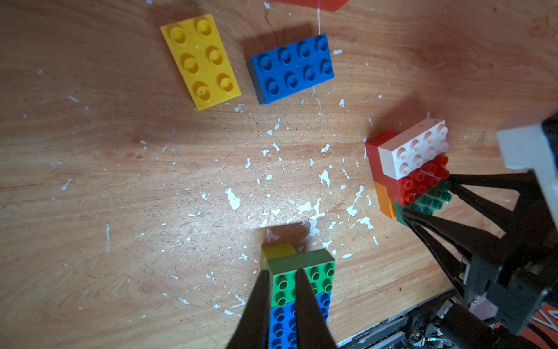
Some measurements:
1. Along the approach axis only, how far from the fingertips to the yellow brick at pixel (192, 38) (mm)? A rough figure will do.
Along where the gripper points, the separation between its tips and the yellow brick at pixel (192, 38) is 79 millimeters.
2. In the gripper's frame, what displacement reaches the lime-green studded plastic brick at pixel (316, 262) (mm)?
The hand-frame displacement from the fingertips to the lime-green studded plastic brick at pixel (316, 262) is 32 millimeters right, 66 millimeters down and 63 millimeters forward.
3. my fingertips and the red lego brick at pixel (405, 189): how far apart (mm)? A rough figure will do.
From the end effector fingertips to the red lego brick at pixel (405, 189) it is 169 millimeters.
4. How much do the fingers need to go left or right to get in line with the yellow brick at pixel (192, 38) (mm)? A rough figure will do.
Seen from the wrist camera, the yellow brick at pixel (192, 38) is offset from the fingertips by 55 millimeters left.
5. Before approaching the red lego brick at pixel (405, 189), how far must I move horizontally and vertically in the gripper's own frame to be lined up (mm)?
To line the gripper up with the red lego brick at pixel (405, 189) in its own frame, it should move 127 millimeters right and 20 millimeters down.
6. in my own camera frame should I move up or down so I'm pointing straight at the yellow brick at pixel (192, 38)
Aiming the end effector at the yellow brick at pixel (192, 38) requires, in the camera image, a move up.
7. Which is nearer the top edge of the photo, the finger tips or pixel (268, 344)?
The finger tips are nearer the top of the photo than pixel (268, 344).
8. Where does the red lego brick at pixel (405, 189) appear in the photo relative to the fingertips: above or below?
In the photo, the red lego brick at pixel (405, 189) is above the fingertips.
